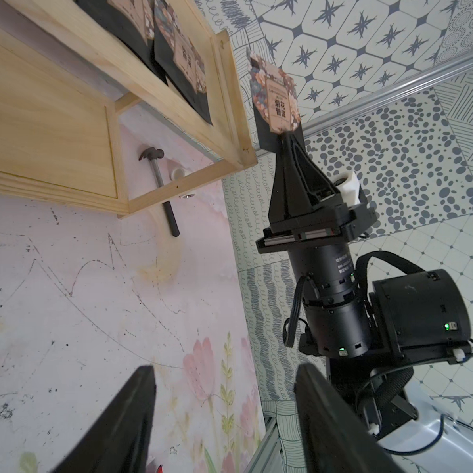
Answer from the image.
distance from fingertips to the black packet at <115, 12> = 0.195 metres
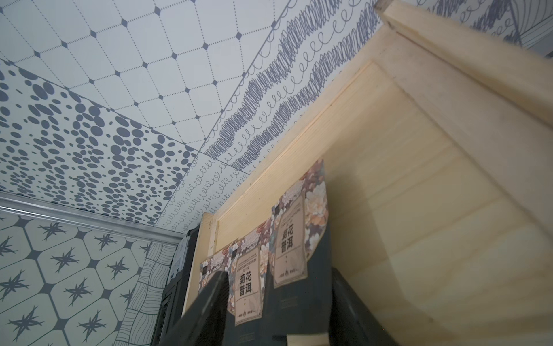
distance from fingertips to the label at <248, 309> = 0.074 metres
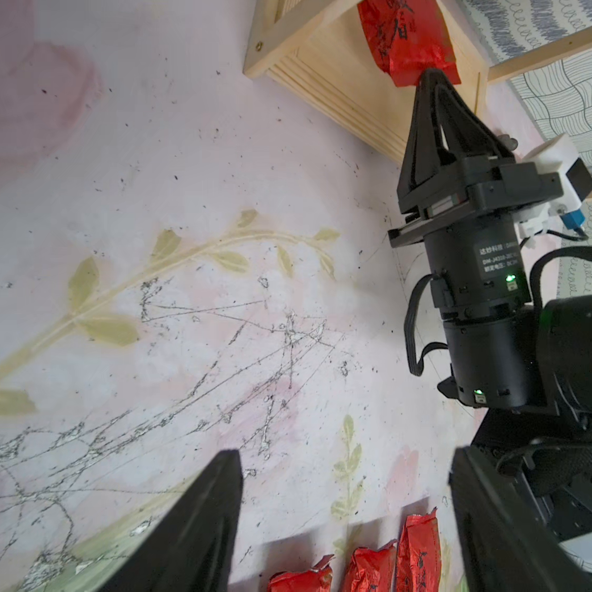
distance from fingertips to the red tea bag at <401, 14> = 0.252 metres
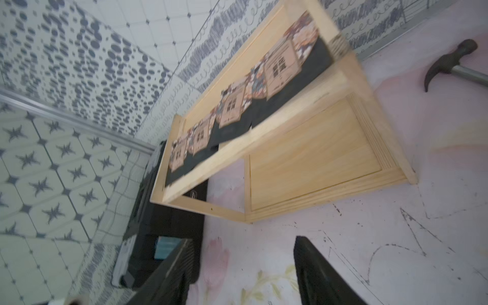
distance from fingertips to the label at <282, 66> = 0.143 metres
